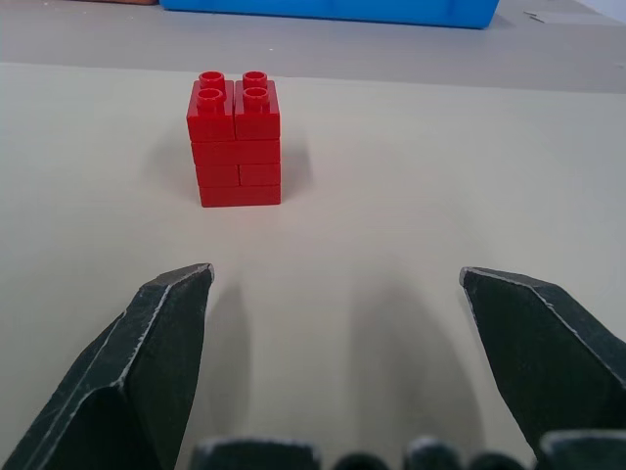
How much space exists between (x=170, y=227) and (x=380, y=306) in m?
0.080

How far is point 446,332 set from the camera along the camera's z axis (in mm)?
112

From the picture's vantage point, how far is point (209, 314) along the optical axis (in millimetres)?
101

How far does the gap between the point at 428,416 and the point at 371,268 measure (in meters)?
0.049

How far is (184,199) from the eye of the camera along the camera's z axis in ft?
0.503

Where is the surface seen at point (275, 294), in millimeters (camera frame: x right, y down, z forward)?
(-10, 18, 120)

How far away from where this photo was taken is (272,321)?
0.367 ft

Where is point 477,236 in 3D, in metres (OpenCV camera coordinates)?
(0.062, 0.000, 0.143)

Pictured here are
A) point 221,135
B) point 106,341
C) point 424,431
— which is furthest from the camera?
point 221,135

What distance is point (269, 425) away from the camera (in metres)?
0.092

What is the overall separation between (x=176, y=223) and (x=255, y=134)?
4.4 centimetres

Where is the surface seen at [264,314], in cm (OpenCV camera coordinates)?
(-1.3, 2.3, 11.4)

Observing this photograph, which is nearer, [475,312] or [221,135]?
[475,312]

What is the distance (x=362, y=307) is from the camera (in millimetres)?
117

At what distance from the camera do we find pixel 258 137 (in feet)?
0.446

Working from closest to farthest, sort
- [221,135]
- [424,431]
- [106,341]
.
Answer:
[106,341], [424,431], [221,135]

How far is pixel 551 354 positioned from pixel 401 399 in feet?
0.133

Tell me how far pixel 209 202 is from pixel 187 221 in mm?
12

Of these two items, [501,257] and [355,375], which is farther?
[501,257]

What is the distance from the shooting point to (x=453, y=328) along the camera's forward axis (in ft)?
0.369

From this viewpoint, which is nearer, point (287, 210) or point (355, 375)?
point (355, 375)

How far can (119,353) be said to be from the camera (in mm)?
61

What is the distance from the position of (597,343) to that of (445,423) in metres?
0.045
